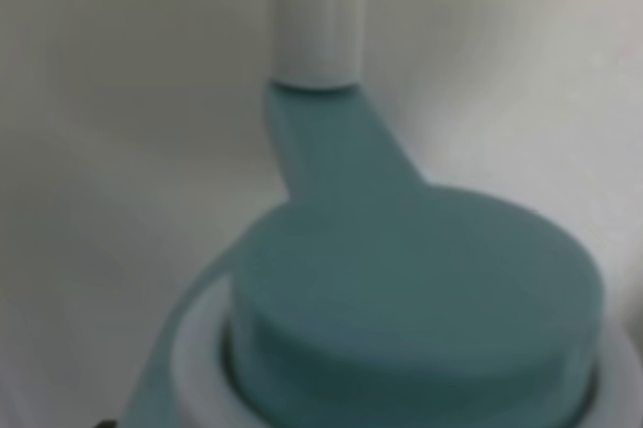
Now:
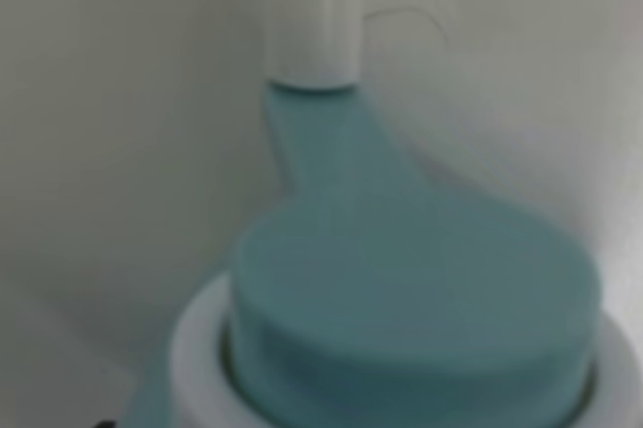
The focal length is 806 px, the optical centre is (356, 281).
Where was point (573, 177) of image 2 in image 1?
[511, 84]
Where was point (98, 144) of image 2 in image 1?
[165, 60]
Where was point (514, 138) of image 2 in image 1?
[468, 54]
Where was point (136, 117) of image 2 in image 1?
[193, 39]
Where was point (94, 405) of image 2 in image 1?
[154, 270]
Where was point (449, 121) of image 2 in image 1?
[420, 41]
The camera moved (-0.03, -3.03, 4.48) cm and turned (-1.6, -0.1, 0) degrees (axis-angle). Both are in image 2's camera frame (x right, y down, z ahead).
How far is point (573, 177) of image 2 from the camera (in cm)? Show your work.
Same point in image 1: (511, 84)
Lens distortion: small
With the camera's turn undone = (511, 84) rotated by (1.6, 0.1, 0) degrees = (514, 60)
Shift in y = 60 − 177 = -117 px
Pixels from centre = 60 − 281 = -221 px
Depth = (focal length × move down − pixels from centre × move ahead) ÷ shift = (806 × (-3.03) − (-221) × 4.48) ÷ (-117) = (-2442.18 − (-990.08)) ÷ (-117) = -1452.1 ÷ (-117) = 12.4 cm
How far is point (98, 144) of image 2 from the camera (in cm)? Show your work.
Same point in image 1: (165, 60)
Lens distortion: small
With the camera's turn undone = (165, 60) rotated by (1.6, 0.1, 0) degrees = (165, 36)
Shift in y = 36 − 144 = -108 px
Pixels from centre = 36 − 281 = -245 px
Depth = (focal length × move down − pixels from centre × move ahead) ÷ shift = (806 × (-3.03) − (-245) × 4.48) ÷ (-108) = (-2442.18 − (-1097.6)) ÷ (-108) = -1344.58 ÷ (-108) = 12.4 cm
